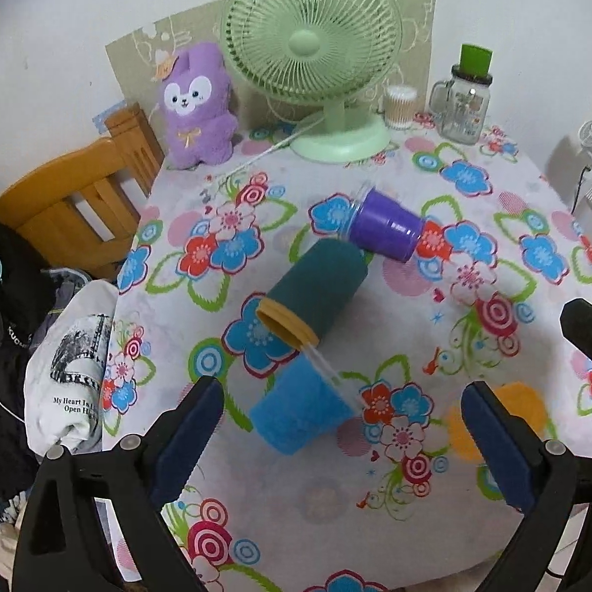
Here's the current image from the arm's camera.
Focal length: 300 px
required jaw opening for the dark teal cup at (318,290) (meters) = 0.064
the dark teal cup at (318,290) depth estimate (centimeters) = 27.8
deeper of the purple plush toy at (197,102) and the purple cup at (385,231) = purple plush toy
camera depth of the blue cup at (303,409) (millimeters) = 215
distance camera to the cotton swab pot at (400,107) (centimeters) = 47.0
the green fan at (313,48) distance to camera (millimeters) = 255
